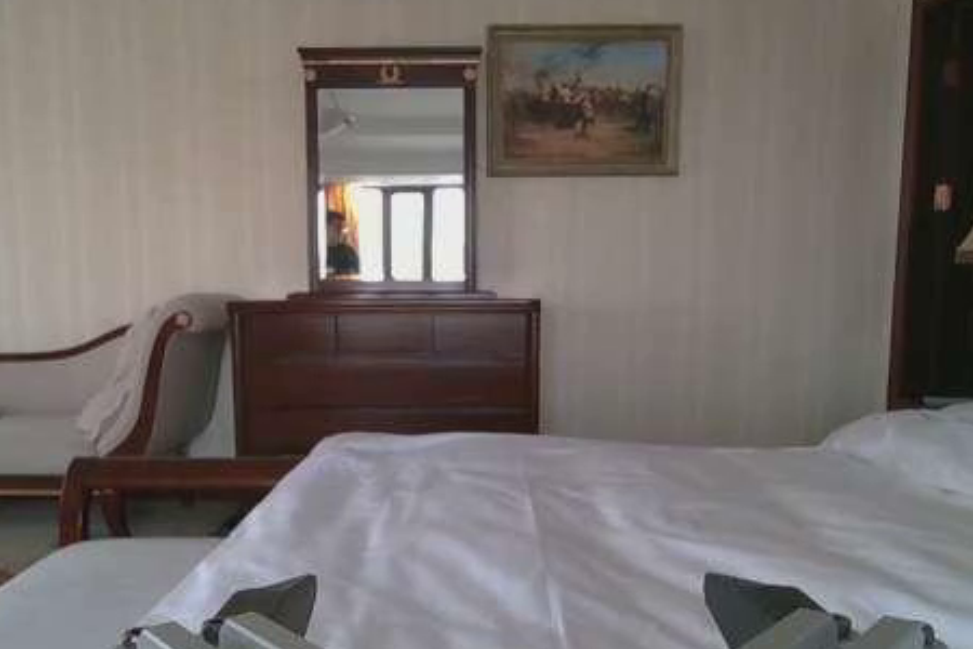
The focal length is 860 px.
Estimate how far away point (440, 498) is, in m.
1.225
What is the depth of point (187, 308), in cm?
287.9
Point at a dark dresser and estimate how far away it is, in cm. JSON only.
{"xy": [385, 368], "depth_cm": 314.6}
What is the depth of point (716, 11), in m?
3.451
